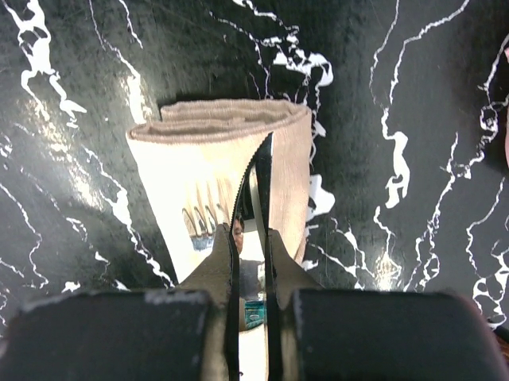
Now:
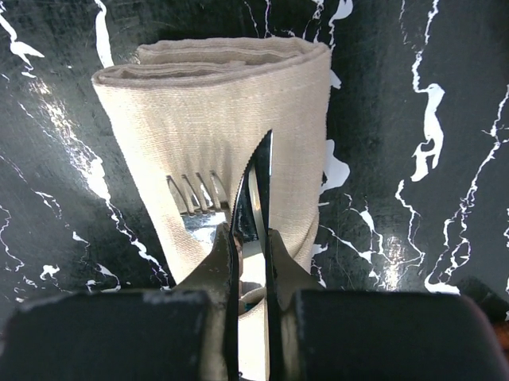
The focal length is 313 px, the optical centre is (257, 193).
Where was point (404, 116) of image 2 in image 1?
[377, 156]
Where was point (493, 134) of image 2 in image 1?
[449, 170]
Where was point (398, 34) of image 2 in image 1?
[369, 96]
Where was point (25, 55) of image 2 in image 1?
[72, 111]
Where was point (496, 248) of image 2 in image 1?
[461, 262]
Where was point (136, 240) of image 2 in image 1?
[151, 259]
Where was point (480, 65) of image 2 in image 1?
[434, 119]
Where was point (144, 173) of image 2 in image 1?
[167, 205]
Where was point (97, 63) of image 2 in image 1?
[129, 117]
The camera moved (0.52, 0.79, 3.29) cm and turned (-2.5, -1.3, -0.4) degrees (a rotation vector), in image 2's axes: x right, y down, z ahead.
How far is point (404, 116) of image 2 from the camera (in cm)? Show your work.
In image 1: (377, 156)
Lens distortion: small
Without the rotation = (377, 156) rotated by (2.5, 1.3, 0.4) degrees = (386, 143)
Disparity in y = 143 − 116 = 27 px
Pixels from centre = 143 − 193 = -50 px
Depth = (focal length × move down − pixels from centre × move ahead) / disparity = (313 × 0.79 − (-50) × 3.29) / 27 = (247.27 − (-164.5)) / 27 = 411.77 / 27 = 15.3 cm
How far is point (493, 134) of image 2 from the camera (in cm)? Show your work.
In image 1: (449, 170)
Lens distortion: small
Without the rotation = (449, 170) rotated by (2.5, 1.3, 0.4) degrees = (460, 157)
Disparity in x = 460 − 493 = -33 px
Pixels from centre = 460 − 257 = 203 px
Depth = (focal length × move right − pixels from centre × move ahead) / disparity = (313 × 0.52 − 203 × 3.29) / (-33) = (162.76 − 667.87) / (-33) = -505.11 / (-33) = 15.3 cm
